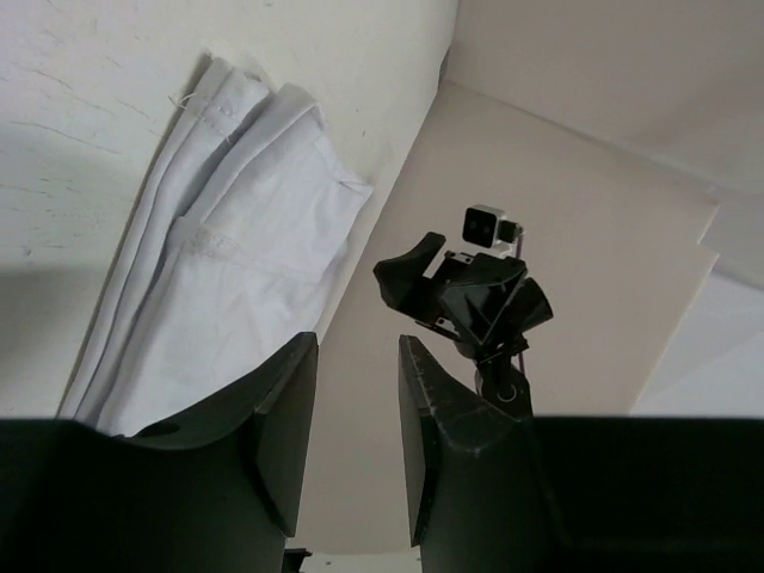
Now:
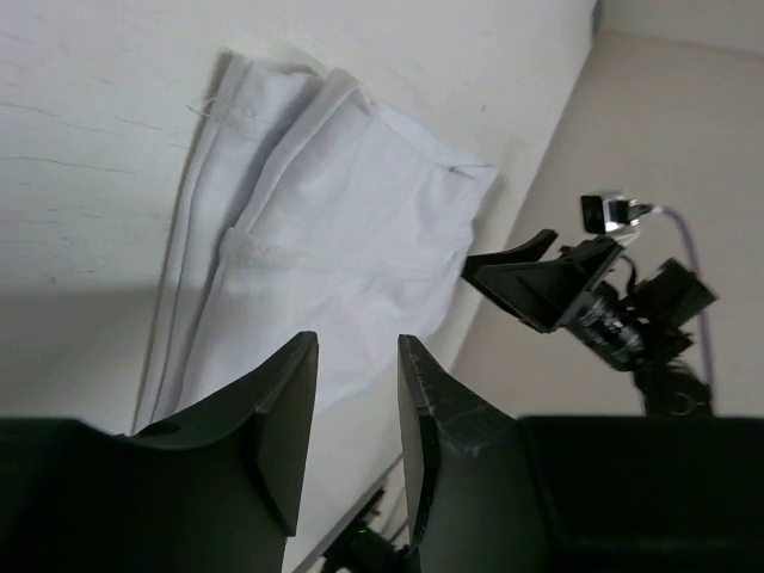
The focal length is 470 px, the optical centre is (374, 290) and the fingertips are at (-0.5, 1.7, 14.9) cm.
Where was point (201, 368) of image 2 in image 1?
[141, 353]
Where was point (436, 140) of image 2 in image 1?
[336, 157]
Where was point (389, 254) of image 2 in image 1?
[294, 257]
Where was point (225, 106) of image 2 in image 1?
[204, 103]
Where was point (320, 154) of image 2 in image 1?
[276, 157]
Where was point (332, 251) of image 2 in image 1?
[255, 249]
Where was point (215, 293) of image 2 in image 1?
[165, 278]
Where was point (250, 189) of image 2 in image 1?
[203, 182]
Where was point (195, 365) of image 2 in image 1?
[136, 350]
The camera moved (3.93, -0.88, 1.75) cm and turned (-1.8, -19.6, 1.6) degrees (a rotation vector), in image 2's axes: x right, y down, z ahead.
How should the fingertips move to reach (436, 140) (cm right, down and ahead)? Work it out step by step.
Match in image 1: (336, 157)
Lens distortion: small
Corrected for the turn = (336, 157) rotated by (1.8, 19.6, -1.6) degrees = (496, 135)
Disparity in x = 496 - 436 = 60 px
Pixels from centre = 496 - 374 = 122 px
Depth = (focal length × move right - pixels from centre × move ahead) / disparity = (470 × 3.93 - 122 × 1.75) / 60 = (1847.1 - 213.5) / 60 = 1633.6 / 60 = 27.2 cm
Right of the camera = (x - centre x) × depth / focal length = (436 - 374) × 27.2 / 470 = 3.6 cm
Down from the camera = (y - centre y) × depth / focal length = (140 - 290) × 27.2 / 470 = -8.7 cm
Offset = (right, down, depth) - fingertips = (3.6, -8.7, 27.2) - (-0.5, 1.7, 14.9) = (4.1, -10.4, 12.3) cm
Between the fingers? no
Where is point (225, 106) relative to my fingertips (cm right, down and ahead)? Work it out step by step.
Match in image 1: (204, 103)
Lens distortion: small
Corrected for the turn = (204, 103) rotated by (1.8, 19.6, -1.6) degrees = (366, 100)
Disparity in x = 366 - 225 = 141 px
Pixels from centre = 366 - 374 = -8 px
Depth = (focal length × move right - pixels from centre × move ahead) / disparity = (470 × 3.93 - (-8) × 1.75) / 141 = (1847.1 - (-14)) / 141 = 1861.1 / 141 = 13.2 cm
Right of the camera = (x - centre x) × depth / focal length = (225 - 374) × 13.2 / 470 = -4.2 cm
Down from the camera = (y - centre y) × depth / focal length = (106 - 290) × 13.2 / 470 = -5.2 cm
Offset = (right, down, depth) - fingertips = (-4.2, -5.2, 13.2) - (-0.5, 1.7, 14.9) = (-3.7, -6.9, -1.7) cm
Between the fingers? no
